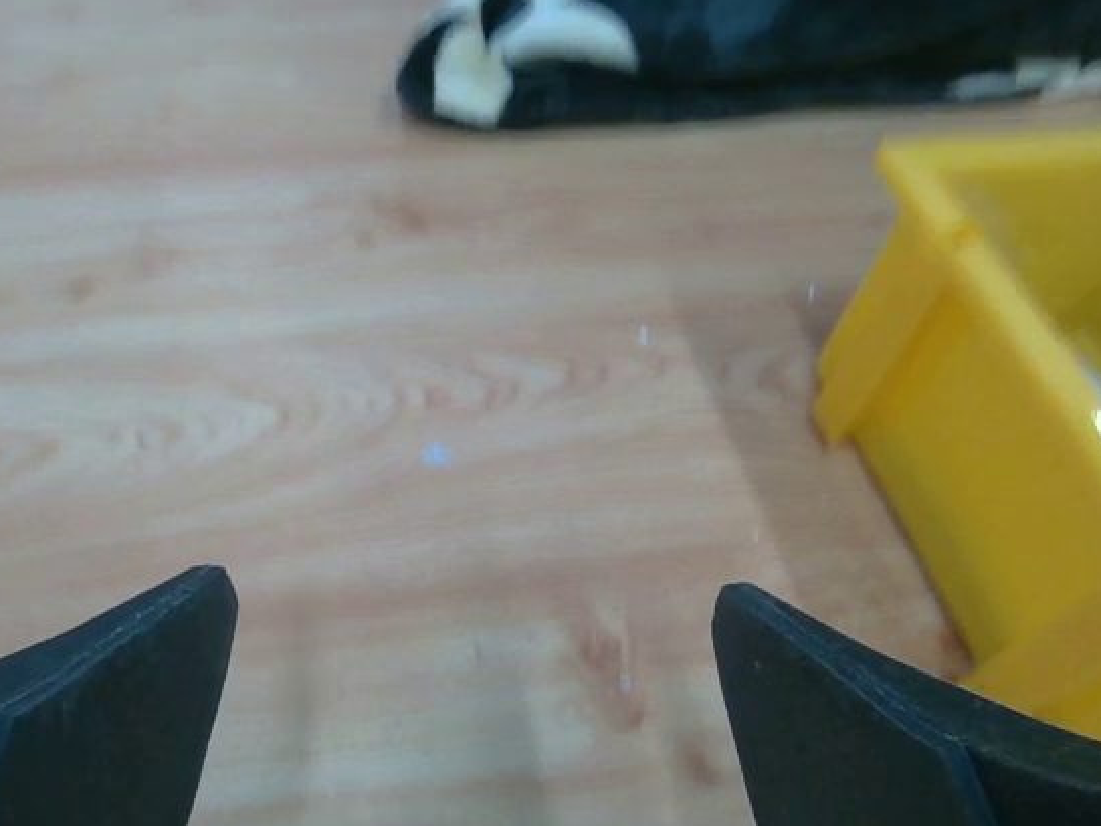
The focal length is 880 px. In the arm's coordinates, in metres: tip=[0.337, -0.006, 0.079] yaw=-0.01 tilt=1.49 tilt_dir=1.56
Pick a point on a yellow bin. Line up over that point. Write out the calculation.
Yellow bin: at (1095, 253)
Where the gripper would land: (462, 735)
Error right in the picture: about 0.184 m
Error up in the picture: about 0.135 m
Picture right, in the arm's axes = (cos(yaw), sin(yaw)) = (cos(-0.01), sin(-0.01)) = (1.000, -0.010)
Picture up, in the arm's axes = (-sin(yaw), cos(yaw)) = (0.010, 1.000)
Move = error right * picture right + error up * picture up = 0.184 * (1.000, -0.010) + 0.135 * (0.010, 1.000) = (0.185, 0.133) m
New position = tip + move = (0.337, -0.006) + (0.185, 0.133) = (0.522, 0.127) m
Distance to move = sqrt(0.185^2 + 0.133^2) = 0.228 m
Lined up before moving (within 0.02 m)? 0.228 >= 0.02, so no
